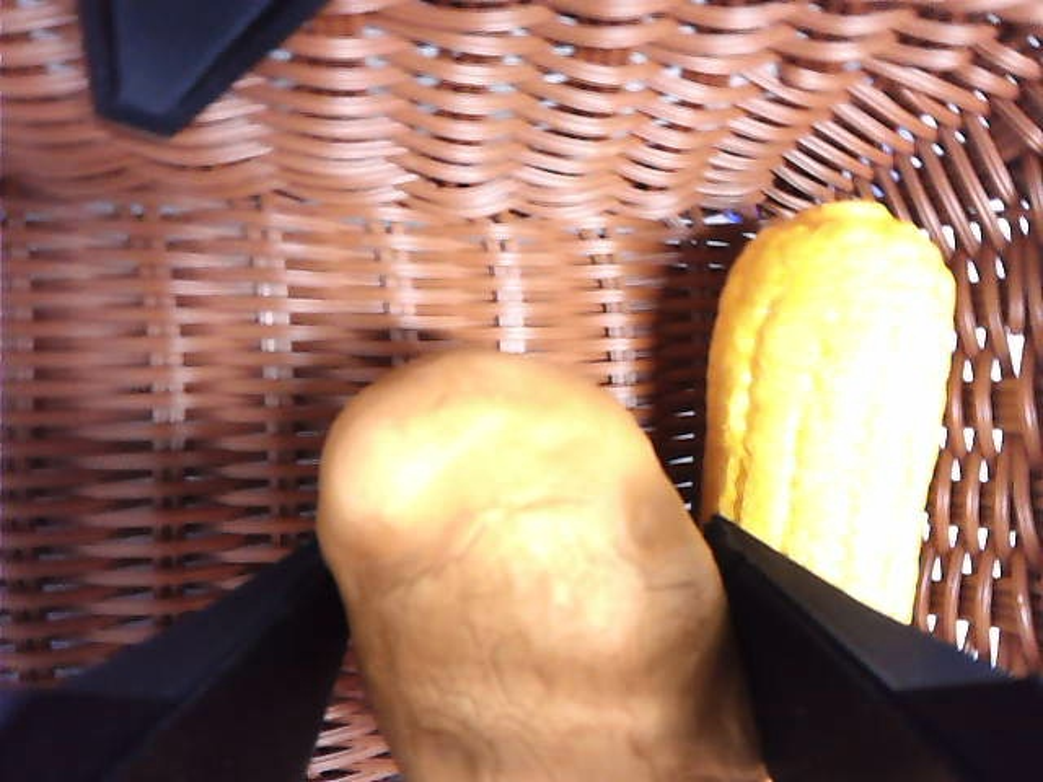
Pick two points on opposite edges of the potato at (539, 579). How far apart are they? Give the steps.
Real span ≈ 5.3 cm
Edge pixels: (351, 622), (705, 543)
Span in pixels = sqrt((705 - 351)^2 + (622 - 543)^2) = 363 px
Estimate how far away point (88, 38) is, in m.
0.098
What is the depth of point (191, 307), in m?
0.161
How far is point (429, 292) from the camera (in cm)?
17.3
